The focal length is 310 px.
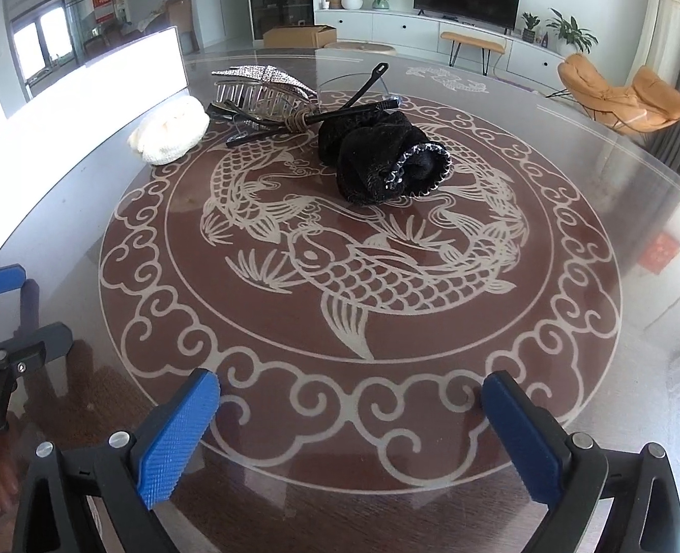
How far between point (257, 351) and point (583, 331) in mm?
157

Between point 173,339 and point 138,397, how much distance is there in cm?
3.2

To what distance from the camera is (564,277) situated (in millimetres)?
142

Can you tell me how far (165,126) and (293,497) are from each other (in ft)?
0.766

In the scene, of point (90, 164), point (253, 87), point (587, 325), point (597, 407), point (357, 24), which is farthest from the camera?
point (357, 24)

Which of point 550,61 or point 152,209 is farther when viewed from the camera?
point 550,61

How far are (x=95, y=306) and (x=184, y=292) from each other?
0.062 meters

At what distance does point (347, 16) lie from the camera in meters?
2.103

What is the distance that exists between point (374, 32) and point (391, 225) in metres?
2.905

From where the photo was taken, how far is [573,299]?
13.3cm

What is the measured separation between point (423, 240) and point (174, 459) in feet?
0.477

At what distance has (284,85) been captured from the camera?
206 millimetres

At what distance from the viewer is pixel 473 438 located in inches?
3.89

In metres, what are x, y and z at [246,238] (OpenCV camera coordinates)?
(-0.050, -0.021, 0.162)

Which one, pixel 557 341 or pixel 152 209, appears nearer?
pixel 557 341

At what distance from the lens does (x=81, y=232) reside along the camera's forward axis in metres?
0.177

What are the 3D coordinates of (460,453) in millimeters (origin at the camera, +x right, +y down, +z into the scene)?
(44, 65, 96)

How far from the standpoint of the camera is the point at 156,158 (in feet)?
0.648

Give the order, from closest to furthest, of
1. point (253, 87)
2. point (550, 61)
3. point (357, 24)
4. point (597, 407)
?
point (597, 407) < point (253, 87) < point (550, 61) < point (357, 24)

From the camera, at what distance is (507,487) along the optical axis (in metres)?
0.085

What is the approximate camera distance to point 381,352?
122 millimetres

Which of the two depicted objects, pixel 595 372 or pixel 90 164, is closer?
pixel 595 372

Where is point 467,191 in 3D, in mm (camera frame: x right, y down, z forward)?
(81, -55, 184)
